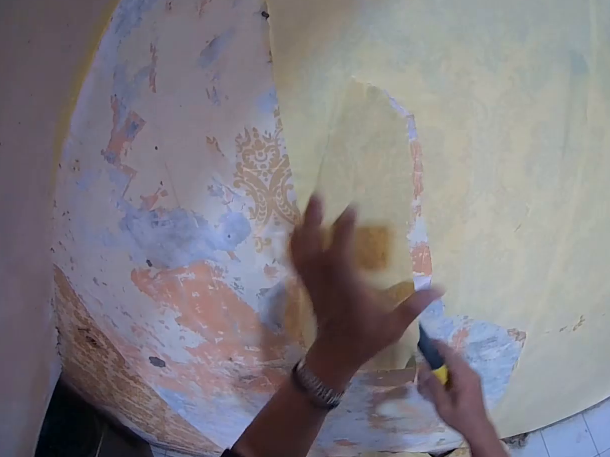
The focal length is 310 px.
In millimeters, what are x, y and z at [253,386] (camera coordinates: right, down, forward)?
(-146, 394, 701)

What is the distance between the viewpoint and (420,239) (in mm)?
429

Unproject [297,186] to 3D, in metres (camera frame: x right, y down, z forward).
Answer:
(-0.010, -0.054, 0.396)

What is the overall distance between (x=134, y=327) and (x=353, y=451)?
0.995 m

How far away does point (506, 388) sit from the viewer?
26.95 inches

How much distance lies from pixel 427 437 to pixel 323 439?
39.8 centimetres

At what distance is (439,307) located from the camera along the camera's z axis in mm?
503

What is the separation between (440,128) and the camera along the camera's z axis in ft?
1.110

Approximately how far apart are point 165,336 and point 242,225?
1.313 ft

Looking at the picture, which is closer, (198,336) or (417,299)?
(417,299)

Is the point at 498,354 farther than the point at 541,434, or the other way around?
the point at 541,434

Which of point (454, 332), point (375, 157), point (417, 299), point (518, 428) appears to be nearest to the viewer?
point (417, 299)

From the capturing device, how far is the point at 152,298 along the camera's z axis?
561mm

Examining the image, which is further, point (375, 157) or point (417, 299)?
point (375, 157)

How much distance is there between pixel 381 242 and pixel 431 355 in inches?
6.87

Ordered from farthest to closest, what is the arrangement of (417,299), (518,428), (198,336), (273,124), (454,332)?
(518,428)
(198,336)
(454,332)
(273,124)
(417,299)

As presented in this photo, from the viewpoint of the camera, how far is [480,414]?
0.293 meters

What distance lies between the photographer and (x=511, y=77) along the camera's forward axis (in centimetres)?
28.4

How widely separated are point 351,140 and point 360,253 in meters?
0.129

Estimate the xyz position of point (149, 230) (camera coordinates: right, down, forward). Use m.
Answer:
(-0.261, 0.003, 0.468)

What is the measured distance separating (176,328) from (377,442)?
870 millimetres

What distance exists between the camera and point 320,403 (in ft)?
0.943

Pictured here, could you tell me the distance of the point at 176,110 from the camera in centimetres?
35.9
